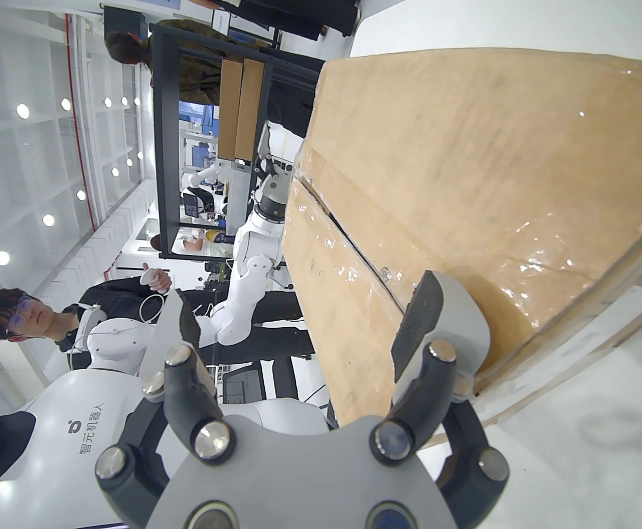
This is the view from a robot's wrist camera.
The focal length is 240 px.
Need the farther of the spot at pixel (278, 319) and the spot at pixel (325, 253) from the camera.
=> the spot at pixel (278, 319)
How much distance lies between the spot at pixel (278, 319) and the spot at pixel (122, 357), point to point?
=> approx. 0.613 m
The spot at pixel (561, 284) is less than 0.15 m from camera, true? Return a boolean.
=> true
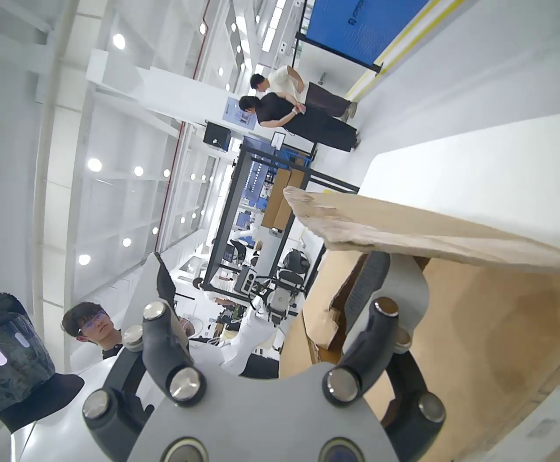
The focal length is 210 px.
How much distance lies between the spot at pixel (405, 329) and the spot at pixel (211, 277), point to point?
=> approx. 1.106 m
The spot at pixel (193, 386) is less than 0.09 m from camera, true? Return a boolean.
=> true
